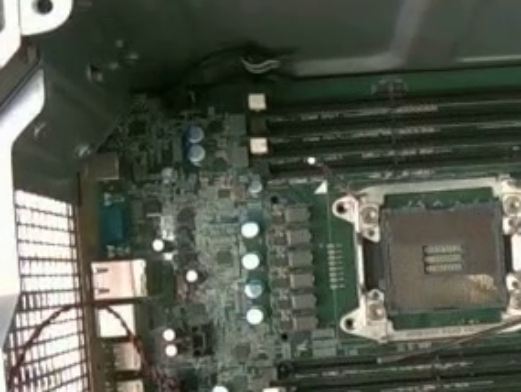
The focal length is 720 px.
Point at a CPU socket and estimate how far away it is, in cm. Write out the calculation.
Position in the image: (450, 266)
Edge pixels: (437, 182), (447, 338)
Size in the image = √((447 - 437)² + (338 - 182)²) = 156 px
True size ≈ 7.6 cm
Distance from the camera = focal length · true size / size in the image = 720 · 7.6 / 156 = 35.1 cm
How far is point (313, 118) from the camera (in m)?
0.345
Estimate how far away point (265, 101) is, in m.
0.336
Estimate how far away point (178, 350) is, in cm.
34.6
